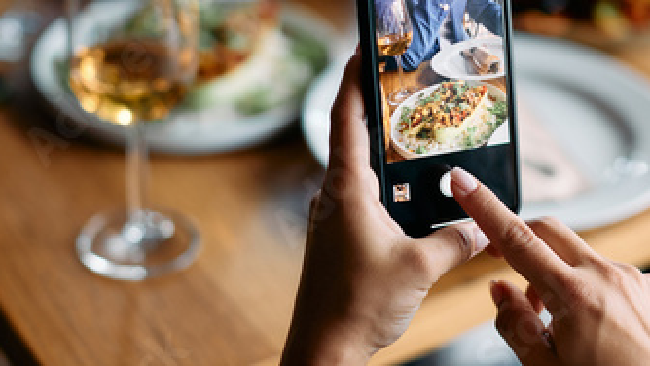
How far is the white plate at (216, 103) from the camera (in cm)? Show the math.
Edges: (28, 70), (334, 54)
True size ≈ 32.8 cm
Size in the image = sqrt((334 - 28)^2 + (70 - 54)^2) = 306 px
Focal length ≈ 910 px
Distance from the camera = focal length * true size / size in the image = 910 * 32.8 / 306 = 97.5 cm
